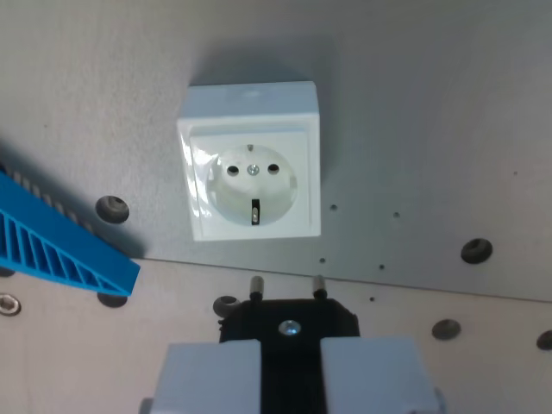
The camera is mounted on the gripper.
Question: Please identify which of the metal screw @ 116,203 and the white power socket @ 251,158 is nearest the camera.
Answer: white power socket

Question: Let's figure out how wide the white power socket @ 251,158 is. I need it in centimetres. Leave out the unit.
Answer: 5.8

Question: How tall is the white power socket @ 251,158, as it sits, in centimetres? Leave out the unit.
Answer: 5.2

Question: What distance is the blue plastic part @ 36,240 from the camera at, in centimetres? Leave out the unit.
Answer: 27.2

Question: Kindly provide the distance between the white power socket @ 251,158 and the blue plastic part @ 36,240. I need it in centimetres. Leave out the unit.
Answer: 12.2

